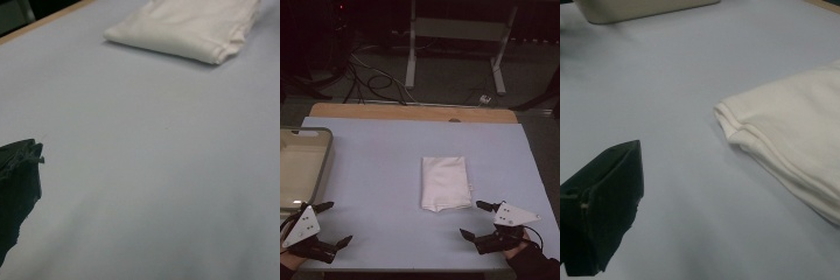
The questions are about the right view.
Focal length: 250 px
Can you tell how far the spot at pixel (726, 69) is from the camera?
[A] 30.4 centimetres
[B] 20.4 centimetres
[A] 30.4 centimetres
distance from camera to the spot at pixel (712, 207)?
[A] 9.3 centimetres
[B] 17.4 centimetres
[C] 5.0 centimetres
[B] 17.4 centimetres
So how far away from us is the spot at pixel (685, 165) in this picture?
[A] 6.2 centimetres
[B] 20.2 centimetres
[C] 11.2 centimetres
[B] 20.2 centimetres
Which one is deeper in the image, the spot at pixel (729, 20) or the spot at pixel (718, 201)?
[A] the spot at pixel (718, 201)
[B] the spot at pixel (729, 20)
[B] the spot at pixel (729, 20)
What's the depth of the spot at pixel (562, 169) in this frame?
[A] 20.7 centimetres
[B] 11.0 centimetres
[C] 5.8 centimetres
[A] 20.7 centimetres
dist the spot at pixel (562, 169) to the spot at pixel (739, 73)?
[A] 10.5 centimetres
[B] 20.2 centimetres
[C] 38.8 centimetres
[B] 20.2 centimetres
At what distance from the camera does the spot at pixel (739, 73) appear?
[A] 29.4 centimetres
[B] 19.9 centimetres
[A] 29.4 centimetres
